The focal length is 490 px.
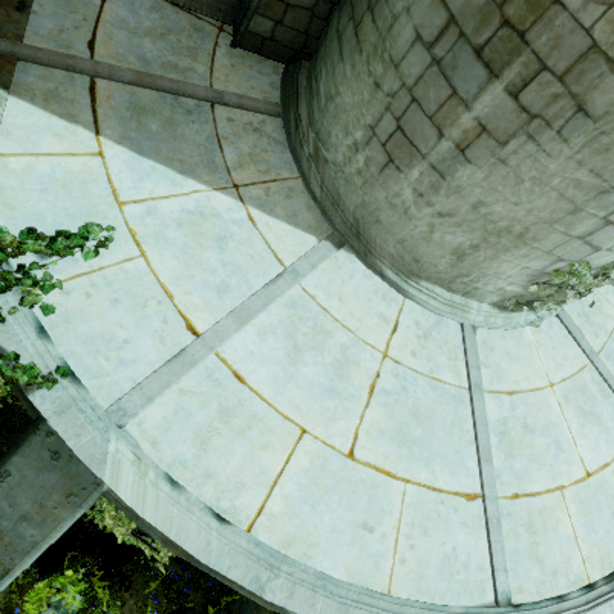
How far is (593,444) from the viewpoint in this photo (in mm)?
7237

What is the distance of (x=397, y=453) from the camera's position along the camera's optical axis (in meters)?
5.91

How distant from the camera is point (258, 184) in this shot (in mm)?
6619

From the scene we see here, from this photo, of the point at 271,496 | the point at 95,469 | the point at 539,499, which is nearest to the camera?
the point at 95,469

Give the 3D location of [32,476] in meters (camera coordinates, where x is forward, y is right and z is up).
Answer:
(4.75, -2.58, -1.62)

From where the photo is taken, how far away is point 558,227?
5.38m

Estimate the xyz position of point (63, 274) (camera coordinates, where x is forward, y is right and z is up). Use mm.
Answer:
(5237, -2478, 314)

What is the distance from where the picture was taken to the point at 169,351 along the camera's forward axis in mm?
5342

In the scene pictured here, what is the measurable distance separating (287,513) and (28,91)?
5.51 metres

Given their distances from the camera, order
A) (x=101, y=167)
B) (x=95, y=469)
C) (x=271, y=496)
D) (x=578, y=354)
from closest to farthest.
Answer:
1. (x=95, y=469)
2. (x=271, y=496)
3. (x=101, y=167)
4. (x=578, y=354)

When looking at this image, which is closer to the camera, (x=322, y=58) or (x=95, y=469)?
(x=95, y=469)

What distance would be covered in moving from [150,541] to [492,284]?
21.0 feet

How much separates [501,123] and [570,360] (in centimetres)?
467

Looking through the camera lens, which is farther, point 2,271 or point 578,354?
point 578,354

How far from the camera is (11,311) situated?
4.67 m

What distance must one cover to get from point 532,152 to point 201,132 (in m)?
4.07

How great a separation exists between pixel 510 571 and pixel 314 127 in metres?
6.43

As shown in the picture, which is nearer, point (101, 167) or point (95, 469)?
point (95, 469)

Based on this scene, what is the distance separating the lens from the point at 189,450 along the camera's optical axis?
5.03m

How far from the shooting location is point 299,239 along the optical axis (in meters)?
6.54

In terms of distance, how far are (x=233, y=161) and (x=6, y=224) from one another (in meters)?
2.71

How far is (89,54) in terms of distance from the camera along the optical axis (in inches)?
251

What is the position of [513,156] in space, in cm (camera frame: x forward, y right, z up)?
(492, 211, 151)
